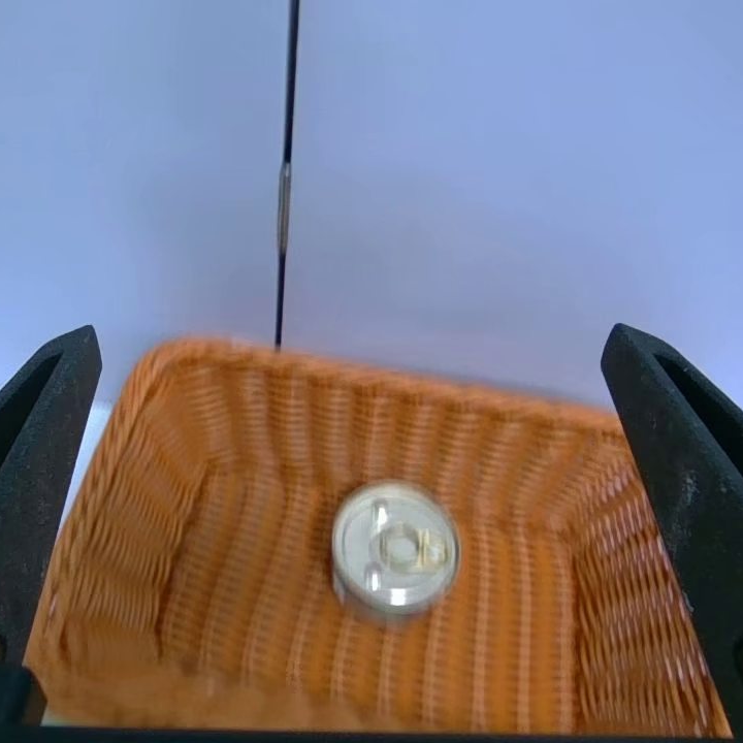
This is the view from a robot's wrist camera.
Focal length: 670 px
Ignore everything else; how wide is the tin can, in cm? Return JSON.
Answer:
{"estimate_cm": 6.5}
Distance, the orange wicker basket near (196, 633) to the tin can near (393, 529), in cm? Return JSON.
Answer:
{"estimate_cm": 11.7}
